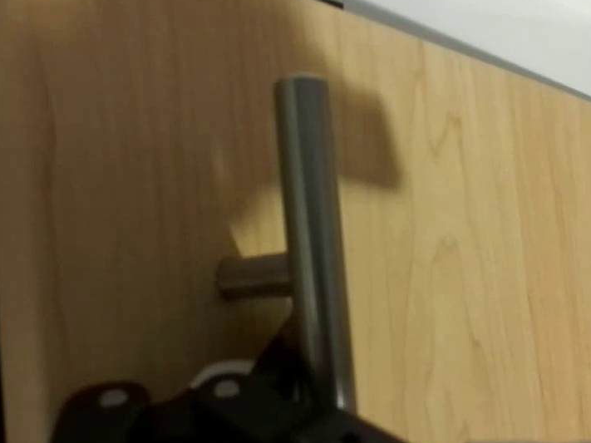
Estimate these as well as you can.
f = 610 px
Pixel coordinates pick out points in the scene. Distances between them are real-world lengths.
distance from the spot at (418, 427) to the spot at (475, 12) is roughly 0.201 meters
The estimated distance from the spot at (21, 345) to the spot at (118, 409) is 0.033 meters.
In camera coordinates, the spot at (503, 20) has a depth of 0.306 meters.
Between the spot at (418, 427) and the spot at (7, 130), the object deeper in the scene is the spot at (418, 427).
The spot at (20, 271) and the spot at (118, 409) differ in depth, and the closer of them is the spot at (118, 409).
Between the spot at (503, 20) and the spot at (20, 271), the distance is 0.265 meters.
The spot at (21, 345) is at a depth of 0.126 meters.
